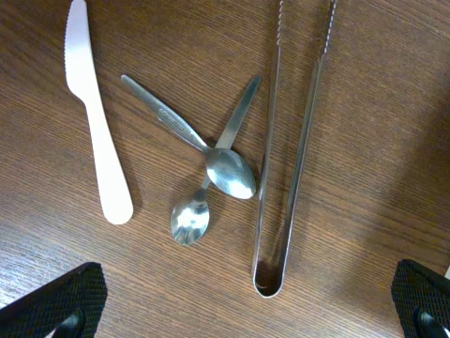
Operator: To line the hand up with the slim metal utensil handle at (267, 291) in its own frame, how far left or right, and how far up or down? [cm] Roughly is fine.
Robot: 1 centimeter to the right, then 11 centimeters down
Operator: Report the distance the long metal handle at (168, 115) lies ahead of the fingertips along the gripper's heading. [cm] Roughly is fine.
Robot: 15 centimeters
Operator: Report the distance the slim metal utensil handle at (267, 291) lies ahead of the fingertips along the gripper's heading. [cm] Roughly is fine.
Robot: 10 centimeters
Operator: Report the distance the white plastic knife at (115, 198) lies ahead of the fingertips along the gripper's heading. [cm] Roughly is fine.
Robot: 12 centimeters
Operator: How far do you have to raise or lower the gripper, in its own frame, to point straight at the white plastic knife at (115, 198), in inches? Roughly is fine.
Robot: 2 inches down
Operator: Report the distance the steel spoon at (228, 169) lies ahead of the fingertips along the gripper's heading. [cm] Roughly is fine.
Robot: 13 centimeters
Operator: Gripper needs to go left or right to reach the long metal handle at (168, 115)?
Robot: left
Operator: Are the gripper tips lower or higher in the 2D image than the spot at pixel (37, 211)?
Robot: lower
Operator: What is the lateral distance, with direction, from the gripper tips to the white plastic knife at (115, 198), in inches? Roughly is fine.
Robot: 4 inches to the left
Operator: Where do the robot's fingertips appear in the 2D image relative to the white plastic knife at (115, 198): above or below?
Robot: below
